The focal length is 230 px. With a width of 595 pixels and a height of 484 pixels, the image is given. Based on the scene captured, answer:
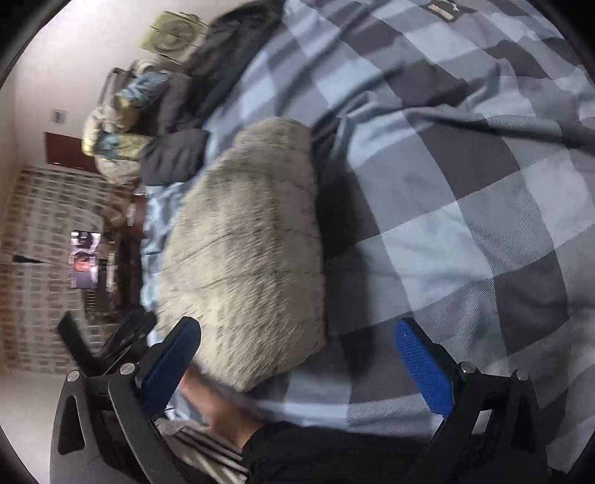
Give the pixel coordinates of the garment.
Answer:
(253, 252)

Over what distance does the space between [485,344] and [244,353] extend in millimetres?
188

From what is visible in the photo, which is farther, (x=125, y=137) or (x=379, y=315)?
(x=125, y=137)

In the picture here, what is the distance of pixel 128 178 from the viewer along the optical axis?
1.345 meters

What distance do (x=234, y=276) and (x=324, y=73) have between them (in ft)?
0.964

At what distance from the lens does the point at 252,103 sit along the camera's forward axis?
13.45 inches

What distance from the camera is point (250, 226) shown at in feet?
0.558

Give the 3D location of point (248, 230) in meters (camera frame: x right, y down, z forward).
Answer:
(-0.038, -0.018, 0.169)

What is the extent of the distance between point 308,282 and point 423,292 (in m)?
0.096

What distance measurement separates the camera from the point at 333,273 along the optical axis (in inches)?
8.74

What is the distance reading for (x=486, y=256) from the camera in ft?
0.449

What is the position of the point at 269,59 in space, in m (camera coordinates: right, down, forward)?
(-0.060, -0.398, 0.340)

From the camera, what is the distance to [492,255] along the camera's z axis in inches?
5.24

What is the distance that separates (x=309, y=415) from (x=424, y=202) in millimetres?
252

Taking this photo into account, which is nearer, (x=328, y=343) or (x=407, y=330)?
(x=407, y=330)

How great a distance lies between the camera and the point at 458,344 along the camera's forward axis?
0.462 ft

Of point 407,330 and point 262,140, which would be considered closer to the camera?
point 407,330

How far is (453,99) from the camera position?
148mm
